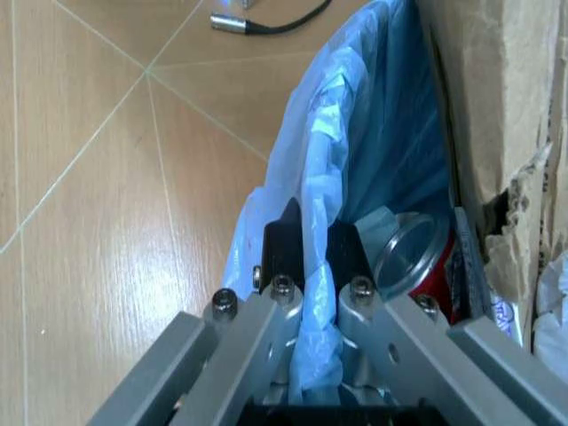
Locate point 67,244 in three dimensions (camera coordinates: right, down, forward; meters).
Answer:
(-0.223, 0.023, 0.295)

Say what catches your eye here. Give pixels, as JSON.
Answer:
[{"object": "crushed red can", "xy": [417, 267]}]

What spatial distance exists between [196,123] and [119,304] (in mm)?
184

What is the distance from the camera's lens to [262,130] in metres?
0.392

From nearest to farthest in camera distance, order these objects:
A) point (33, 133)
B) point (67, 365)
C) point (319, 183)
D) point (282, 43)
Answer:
1. point (319, 183)
2. point (67, 365)
3. point (33, 133)
4. point (282, 43)

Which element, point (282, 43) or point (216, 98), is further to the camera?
point (282, 43)

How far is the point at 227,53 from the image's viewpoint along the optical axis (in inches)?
16.32

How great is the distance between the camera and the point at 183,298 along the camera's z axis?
0.307m

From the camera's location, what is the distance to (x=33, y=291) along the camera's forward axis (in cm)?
27.6

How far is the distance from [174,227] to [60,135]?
151 millimetres

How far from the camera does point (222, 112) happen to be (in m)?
0.385

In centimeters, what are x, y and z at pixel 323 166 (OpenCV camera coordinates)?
(1.5, -1.4, 10.7)

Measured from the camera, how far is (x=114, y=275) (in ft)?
0.975

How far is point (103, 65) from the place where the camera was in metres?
0.362

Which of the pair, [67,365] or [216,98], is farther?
[216,98]

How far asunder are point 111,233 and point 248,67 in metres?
0.248

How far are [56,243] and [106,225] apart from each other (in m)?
0.046

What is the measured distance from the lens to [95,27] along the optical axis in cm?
37.5
